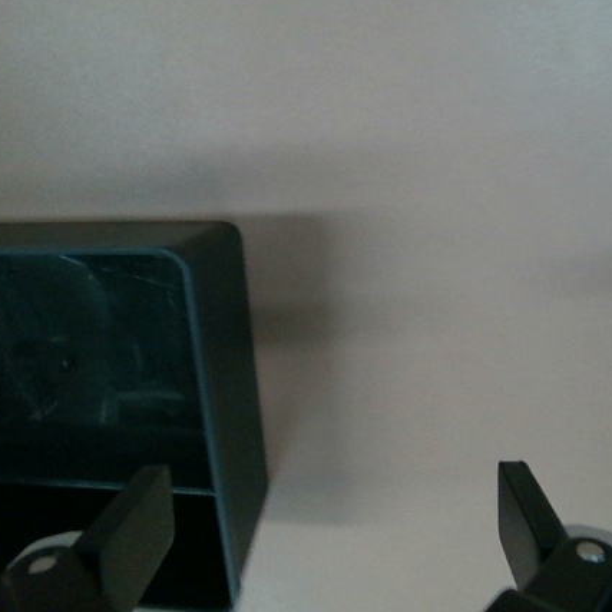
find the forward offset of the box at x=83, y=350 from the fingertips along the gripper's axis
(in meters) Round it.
It's 0.23 meters.

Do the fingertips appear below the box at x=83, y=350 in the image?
Yes.

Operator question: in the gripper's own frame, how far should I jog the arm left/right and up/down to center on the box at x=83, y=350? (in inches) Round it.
Shift 8 inches left and 1 inch down.

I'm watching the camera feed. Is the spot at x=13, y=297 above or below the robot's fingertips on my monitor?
The spot at x=13, y=297 appears above the robot's fingertips in the 2D image.

